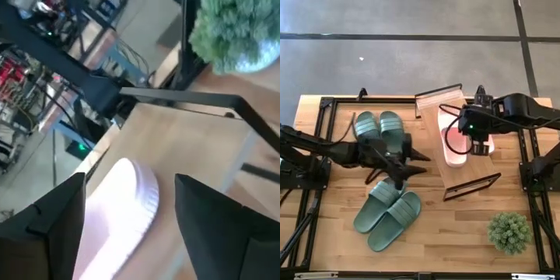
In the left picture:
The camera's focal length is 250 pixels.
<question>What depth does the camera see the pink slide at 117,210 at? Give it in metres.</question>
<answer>0.235</answer>
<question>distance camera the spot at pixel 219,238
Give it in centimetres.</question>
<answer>7.3</answer>
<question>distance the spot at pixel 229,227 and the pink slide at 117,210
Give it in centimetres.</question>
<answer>17.7</answer>
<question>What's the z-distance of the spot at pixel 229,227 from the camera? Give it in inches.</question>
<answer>2.7</answer>
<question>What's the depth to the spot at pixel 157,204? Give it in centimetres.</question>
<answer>22.7</answer>
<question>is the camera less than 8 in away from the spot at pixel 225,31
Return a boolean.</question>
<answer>false</answer>
